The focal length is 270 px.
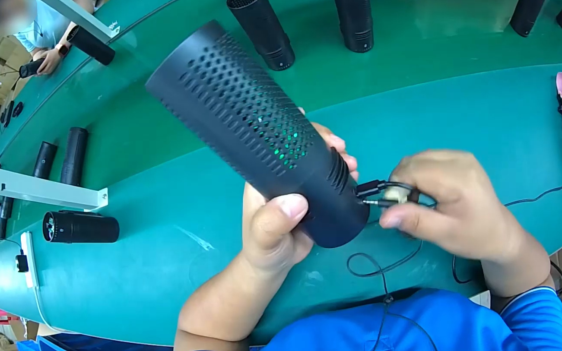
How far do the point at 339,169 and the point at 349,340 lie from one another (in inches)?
6.86

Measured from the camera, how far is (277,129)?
0.446ft

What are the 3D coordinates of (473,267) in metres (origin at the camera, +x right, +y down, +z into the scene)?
(0.286, 0.128, 0.297)

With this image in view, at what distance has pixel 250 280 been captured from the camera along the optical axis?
224mm

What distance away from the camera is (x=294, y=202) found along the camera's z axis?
15.0 cm

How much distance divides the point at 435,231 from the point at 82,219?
51.6 centimetres

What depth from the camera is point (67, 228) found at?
335 mm

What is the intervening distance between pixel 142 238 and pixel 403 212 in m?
0.455

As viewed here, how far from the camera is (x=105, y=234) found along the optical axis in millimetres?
435

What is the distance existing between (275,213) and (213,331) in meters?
0.210

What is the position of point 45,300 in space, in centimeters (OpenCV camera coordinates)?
(-71.3, 37.2, 49.9)

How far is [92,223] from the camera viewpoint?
40.6 cm

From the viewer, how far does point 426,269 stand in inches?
12.70

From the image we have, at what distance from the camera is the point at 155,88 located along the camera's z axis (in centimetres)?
11.4

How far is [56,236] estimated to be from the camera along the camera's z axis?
31.1 cm

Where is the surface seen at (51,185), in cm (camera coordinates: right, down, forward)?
(-52.0, 1.3, 43.7)
